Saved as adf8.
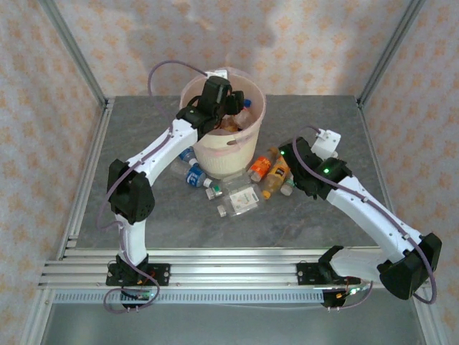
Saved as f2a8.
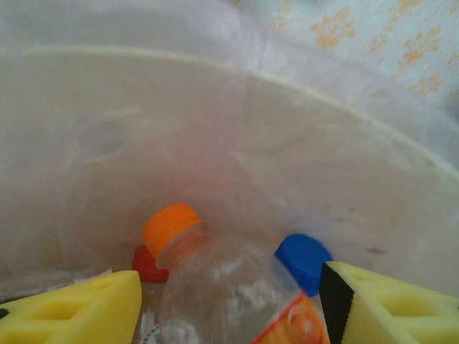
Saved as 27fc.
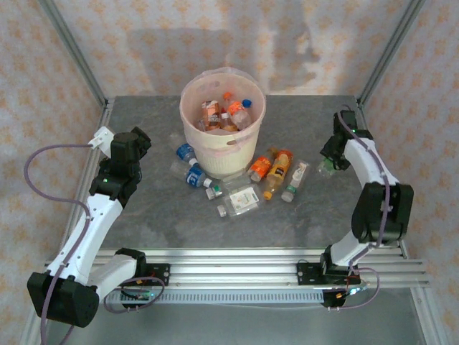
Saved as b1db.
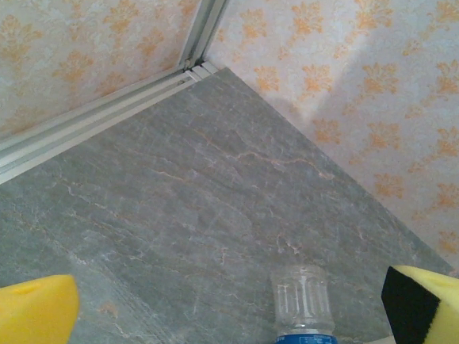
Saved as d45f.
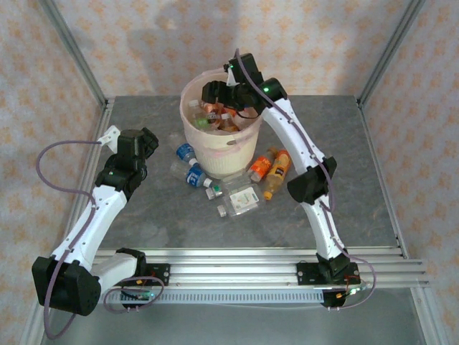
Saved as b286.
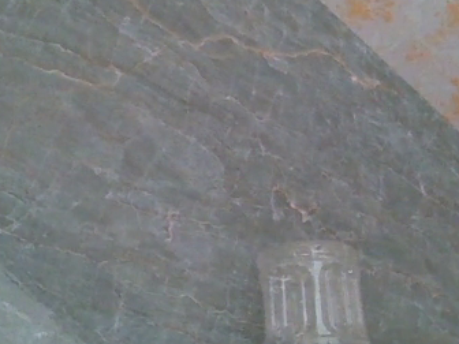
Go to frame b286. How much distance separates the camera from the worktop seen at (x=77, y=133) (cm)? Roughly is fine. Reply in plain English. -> The scene depth at the worktop seen at (x=77, y=133) is 35 cm.
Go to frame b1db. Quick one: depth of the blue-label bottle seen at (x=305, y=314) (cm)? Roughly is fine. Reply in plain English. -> The blue-label bottle seen at (x=305, y=314) has a depth from the camera of 32 cm.
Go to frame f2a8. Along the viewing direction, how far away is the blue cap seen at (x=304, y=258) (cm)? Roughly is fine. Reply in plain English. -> The estimated depth of the blue cap seen at (x=304, y=258) from the camera is 15 cm.
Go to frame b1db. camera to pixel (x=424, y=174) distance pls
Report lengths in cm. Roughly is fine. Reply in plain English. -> From the lens, pixel (x=424, y=174) is about 50 cm away.
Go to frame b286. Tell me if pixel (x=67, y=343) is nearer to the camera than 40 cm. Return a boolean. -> True
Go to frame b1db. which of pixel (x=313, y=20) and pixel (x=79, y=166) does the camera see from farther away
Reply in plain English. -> Depth comparison of pixel (x=313, y=20) and pixel (x=79, y=166): the farther is pixel (x=313, y=20).
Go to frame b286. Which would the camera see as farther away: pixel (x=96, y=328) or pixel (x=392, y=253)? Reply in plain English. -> From the camera's viewpoint, the farther of pixel (x=96, y=328) and pixel (x=392, y=253) is pixel (x=392, y=253).
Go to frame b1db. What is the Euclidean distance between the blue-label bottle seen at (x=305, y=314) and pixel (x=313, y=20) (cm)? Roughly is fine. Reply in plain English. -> The distance separating the blue-label bottle seen at (x=305, y=314) and pixel (x=313, y=20) is roughly 41 cm.
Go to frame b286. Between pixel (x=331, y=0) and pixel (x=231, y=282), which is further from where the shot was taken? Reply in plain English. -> Between pixel (x=331, y=0) and pixel (x=231, y=282), the one that lies farther from the camera is pixel (x=331, y=0).
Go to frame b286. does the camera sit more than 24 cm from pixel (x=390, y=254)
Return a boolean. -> True
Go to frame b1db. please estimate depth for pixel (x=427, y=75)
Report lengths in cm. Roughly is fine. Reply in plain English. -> Along the camera's viewing axis, pixel (x=427, y=75) is 43 cm out.
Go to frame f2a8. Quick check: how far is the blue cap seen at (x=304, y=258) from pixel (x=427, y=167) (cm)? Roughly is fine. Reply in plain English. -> distance from the blue cap seen at (x=304, y=258) to pixel (x=427, y=167) is roughly 7 cm
